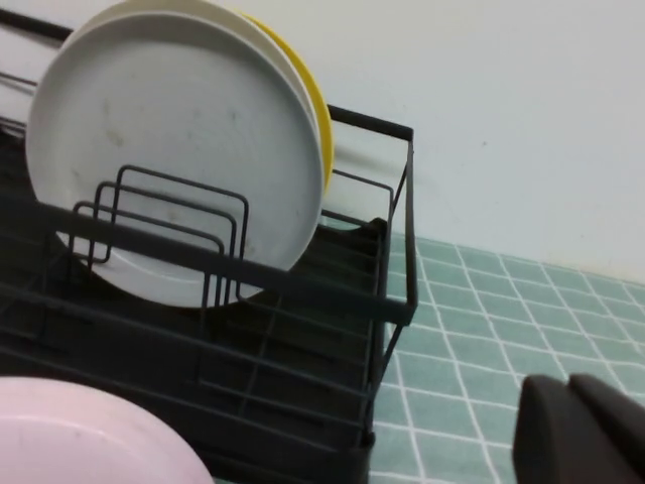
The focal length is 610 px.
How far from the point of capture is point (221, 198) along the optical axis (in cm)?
40.1

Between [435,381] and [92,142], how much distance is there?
0.282 m

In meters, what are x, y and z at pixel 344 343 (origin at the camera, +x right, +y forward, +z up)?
(0.021, 0.431, -0.067)

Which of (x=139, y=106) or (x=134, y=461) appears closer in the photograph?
(x=134, y=461)

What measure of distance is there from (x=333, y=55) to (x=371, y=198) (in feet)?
0.460

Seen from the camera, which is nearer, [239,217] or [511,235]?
[239,217]

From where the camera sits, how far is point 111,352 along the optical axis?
1.212 ft

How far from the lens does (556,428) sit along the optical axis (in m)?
0.092

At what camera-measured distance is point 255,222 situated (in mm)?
405

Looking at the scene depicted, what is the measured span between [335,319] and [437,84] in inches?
9.16

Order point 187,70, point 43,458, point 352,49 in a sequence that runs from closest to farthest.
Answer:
point 43,458 < point 187,70 < point 352,49

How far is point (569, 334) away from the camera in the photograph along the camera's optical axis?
0.530 metres

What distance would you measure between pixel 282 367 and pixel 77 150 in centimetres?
19.0

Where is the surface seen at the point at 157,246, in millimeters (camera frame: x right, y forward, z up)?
(-76, 296, 1)

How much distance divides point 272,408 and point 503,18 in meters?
0.367

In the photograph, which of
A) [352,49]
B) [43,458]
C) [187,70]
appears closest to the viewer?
[43,458]

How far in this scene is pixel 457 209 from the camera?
23.58 inches

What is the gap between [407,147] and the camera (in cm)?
56.5

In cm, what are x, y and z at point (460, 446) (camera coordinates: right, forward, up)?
(9.2, 38.7, -12.5)

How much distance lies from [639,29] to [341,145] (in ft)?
0.878

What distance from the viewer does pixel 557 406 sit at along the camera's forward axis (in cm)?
9.8

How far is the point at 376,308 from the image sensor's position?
0.285 m
